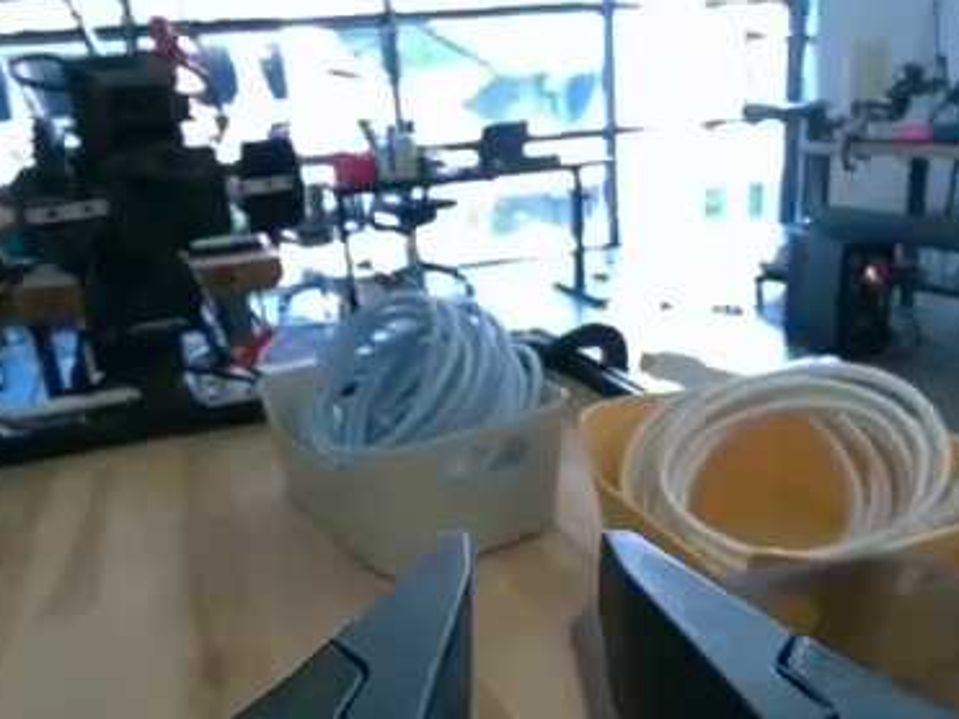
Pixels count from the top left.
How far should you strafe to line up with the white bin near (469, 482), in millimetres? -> It's 14 mm to the left.
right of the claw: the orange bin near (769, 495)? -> Yes.
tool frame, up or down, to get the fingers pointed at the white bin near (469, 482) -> For pointing at the white bin near (469, 482), the required vertical shift in the gripper frame is down.
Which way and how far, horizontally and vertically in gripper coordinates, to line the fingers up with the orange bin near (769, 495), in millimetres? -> Move the gripper 163 mm to the right and 150 mm down.
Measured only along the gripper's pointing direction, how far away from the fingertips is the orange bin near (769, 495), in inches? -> 14.1 in in the pointing direction.
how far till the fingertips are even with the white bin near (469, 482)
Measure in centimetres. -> That'd be 34.7 cm.
